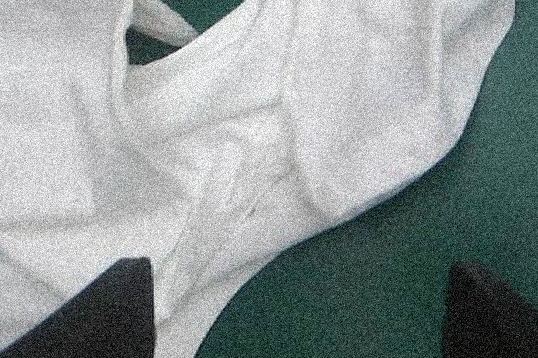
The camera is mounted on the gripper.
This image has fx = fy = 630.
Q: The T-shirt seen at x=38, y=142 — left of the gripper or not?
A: Yes.
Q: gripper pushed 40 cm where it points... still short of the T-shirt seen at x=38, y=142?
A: No.
